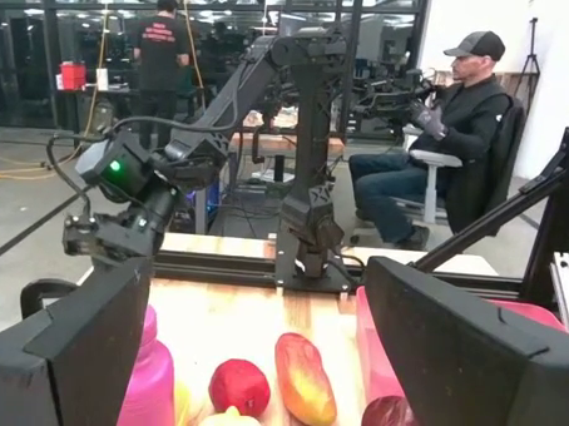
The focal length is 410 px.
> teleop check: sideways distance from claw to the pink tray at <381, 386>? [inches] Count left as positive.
-7
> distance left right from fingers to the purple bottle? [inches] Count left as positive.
3
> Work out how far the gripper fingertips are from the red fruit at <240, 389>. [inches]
14
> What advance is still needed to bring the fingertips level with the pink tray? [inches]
10
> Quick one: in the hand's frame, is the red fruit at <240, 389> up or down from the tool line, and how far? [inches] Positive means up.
-11
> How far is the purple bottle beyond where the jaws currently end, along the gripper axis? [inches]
7
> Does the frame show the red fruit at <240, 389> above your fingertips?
no
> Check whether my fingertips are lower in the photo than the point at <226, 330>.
no
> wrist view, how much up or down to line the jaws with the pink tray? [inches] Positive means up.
-12
